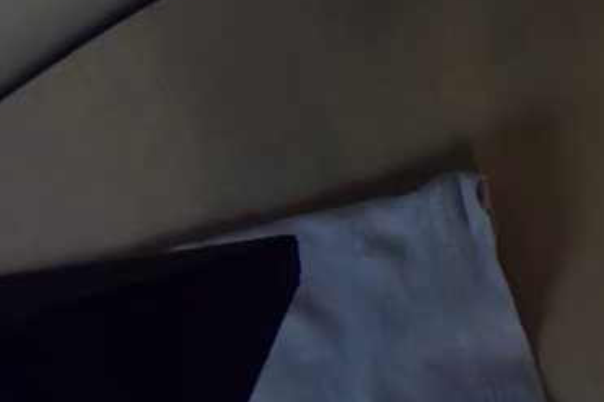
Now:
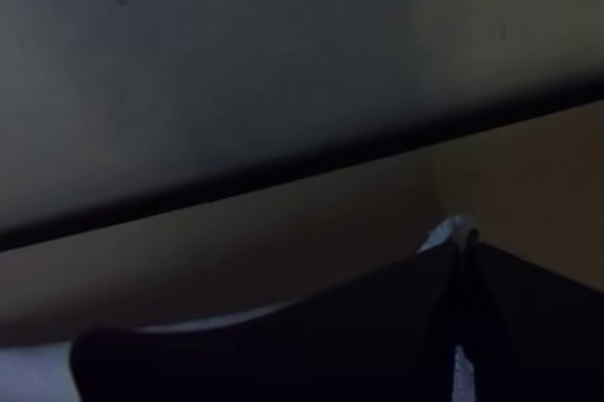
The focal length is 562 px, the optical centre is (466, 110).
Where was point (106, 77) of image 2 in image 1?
out of view
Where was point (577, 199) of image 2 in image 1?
out of view
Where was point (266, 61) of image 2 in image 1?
out of view
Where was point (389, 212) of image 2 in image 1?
out of view
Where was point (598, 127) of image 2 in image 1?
out of view
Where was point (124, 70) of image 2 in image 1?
out of view
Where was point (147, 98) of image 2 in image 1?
out of view
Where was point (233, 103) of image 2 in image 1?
out of view
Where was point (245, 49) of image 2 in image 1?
out of view
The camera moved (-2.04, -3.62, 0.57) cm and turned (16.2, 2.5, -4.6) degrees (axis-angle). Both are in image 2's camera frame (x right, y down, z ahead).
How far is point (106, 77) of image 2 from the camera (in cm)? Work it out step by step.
Same point in image 1: out of view, so can't triangulate
Depth by eye: about 14.2 cm
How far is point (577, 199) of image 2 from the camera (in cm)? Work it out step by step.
Same point in image 1: out of view, so can't triangulate
Depth by eye: about 17.3 cm
